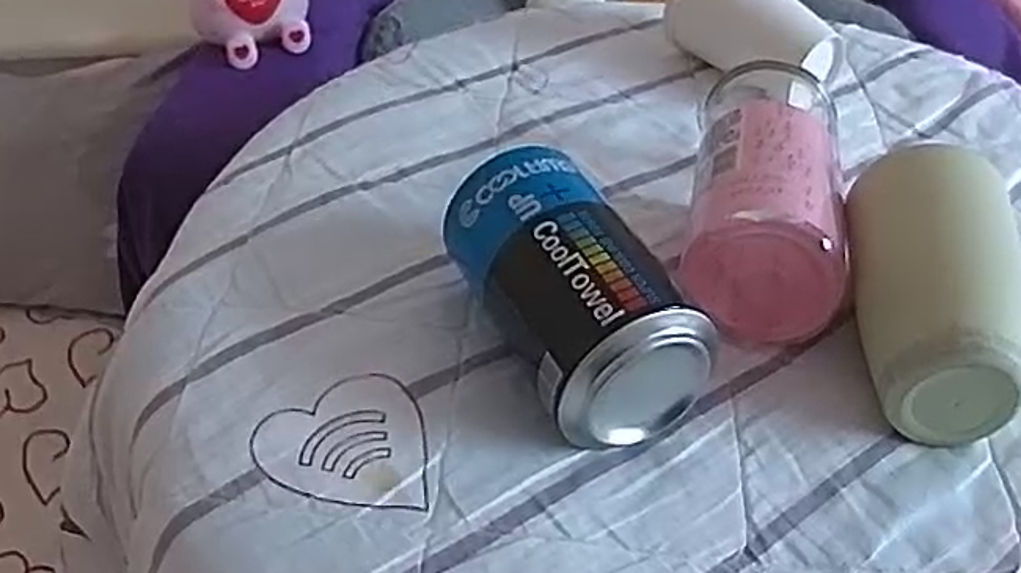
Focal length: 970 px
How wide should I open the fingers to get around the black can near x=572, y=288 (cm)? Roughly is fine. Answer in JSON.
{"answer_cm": 6}
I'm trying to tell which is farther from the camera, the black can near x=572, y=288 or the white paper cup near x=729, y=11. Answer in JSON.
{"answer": "white paper cup"}
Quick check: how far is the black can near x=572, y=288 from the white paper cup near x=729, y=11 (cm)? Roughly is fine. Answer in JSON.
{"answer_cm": 27}
